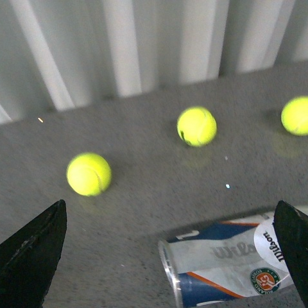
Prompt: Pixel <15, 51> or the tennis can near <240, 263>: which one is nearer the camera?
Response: the tennis can near <240, 263>

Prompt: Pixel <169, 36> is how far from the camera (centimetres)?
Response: Roughly 53.0 centimetres from the viewpoint.

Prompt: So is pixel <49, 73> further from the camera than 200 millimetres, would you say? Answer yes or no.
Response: yes

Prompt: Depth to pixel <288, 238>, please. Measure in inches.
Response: Maybe 3.6 inches.

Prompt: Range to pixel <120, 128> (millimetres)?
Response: Roughly 539 millimetres from the viewpoint.

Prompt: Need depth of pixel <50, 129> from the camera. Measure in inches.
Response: It's roughly 21.7 inches from the lens.

